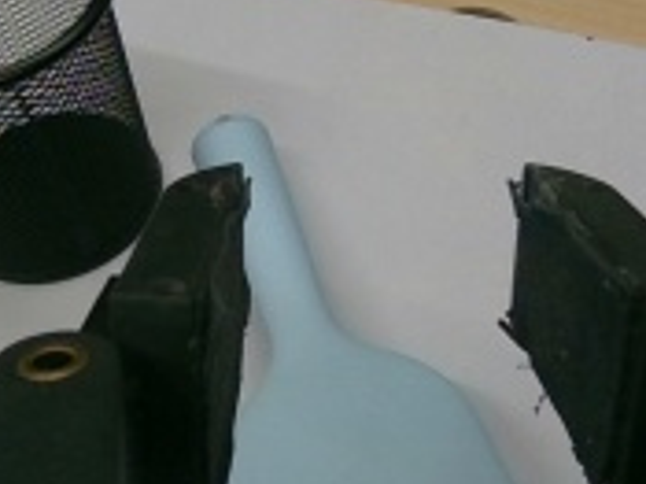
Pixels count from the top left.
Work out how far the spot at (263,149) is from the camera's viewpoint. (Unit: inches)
11.3 inches, roughly.
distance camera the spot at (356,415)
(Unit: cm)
About 21.6 centimetres from the camera.
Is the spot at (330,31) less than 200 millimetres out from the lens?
No.
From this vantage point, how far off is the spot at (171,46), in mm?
That's 366 millimetres.
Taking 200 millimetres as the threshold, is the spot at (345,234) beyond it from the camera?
Yes.
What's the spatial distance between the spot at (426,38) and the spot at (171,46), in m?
Roughly 0.117 metres.
